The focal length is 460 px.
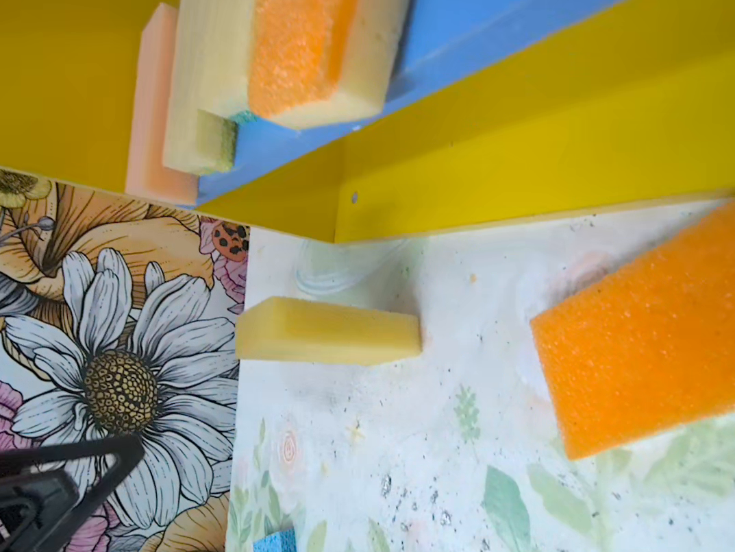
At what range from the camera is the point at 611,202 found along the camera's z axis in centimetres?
21.2

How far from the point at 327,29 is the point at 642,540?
0.726 feet

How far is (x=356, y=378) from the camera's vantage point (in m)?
0.406

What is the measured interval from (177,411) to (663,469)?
63.5 centimetres

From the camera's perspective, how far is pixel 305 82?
0.142m

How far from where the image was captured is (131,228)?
0.668 meters

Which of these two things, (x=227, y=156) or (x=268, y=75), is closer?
(x=268, y=75)

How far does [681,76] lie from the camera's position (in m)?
0.191

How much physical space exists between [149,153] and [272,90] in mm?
177

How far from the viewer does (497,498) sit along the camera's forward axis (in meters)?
0.254

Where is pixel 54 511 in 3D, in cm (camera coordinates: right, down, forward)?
(-12.6, 9.2, 20.4)

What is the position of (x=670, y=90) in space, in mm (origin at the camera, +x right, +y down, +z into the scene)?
(135, -77, 194)

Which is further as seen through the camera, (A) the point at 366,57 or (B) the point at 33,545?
(B) the point at 33,545

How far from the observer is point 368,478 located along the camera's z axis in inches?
14.51

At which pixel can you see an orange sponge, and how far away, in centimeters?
[699,320], 15.9 centimeters

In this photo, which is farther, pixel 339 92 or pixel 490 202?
pixel 490 202

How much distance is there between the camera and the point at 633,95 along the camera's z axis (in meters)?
0.209

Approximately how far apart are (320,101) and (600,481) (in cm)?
19.7
